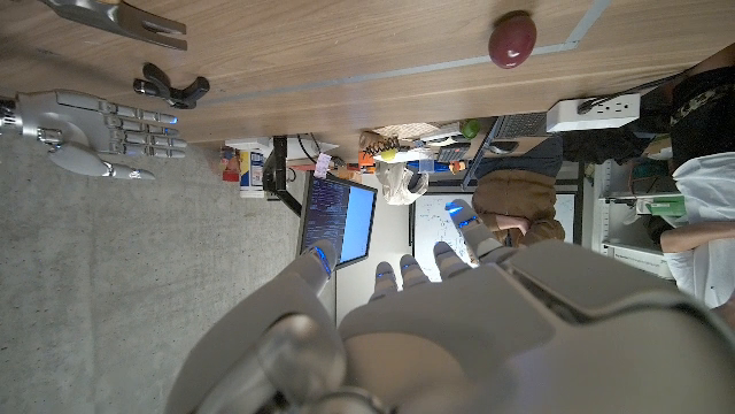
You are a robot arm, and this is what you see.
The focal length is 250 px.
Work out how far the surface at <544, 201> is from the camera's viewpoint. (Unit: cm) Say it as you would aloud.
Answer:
one hundred twenty-nine centimetres
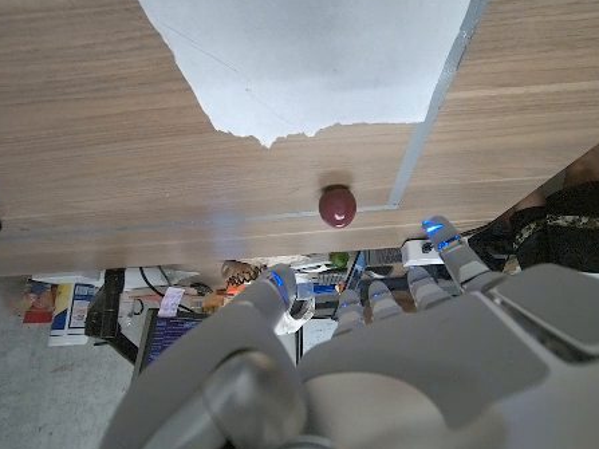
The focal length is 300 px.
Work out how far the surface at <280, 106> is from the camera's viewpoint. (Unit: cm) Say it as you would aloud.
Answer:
twenty-seven centimetres
